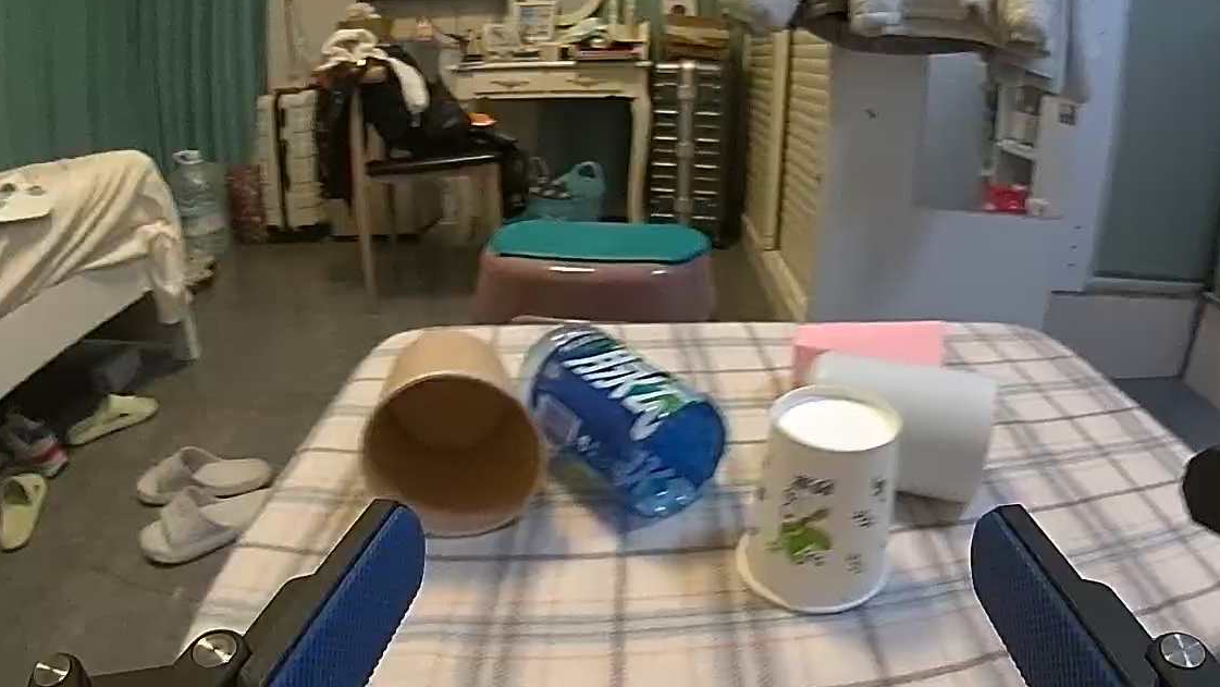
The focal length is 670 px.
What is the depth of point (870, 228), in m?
1.381
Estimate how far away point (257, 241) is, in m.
2.528
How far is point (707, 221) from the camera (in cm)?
254.8
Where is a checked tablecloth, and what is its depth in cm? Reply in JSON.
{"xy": [635, 651], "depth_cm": 24.7}
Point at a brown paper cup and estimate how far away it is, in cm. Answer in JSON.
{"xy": [452, 436], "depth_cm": 36.2}
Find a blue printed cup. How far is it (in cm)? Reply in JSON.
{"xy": [629, 428], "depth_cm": 30.5}
